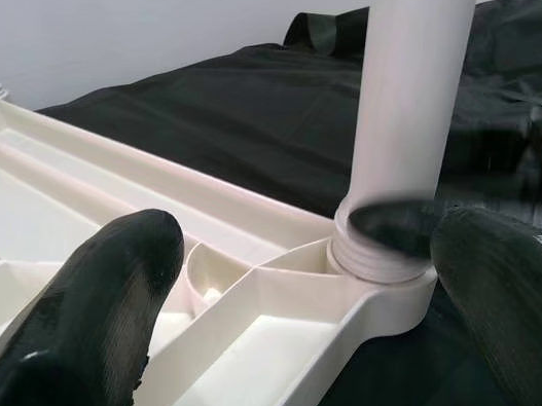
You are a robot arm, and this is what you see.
Can you tell me whether the spot at pixel (398,193) or the spot at pixel (324,115) is closer to the camera? -> spot at pixel (398,193)
Between the spot at pixel (277,334) and the spot at pixel (139,174), which is at greater depth? -> spot at pixel (139,174)
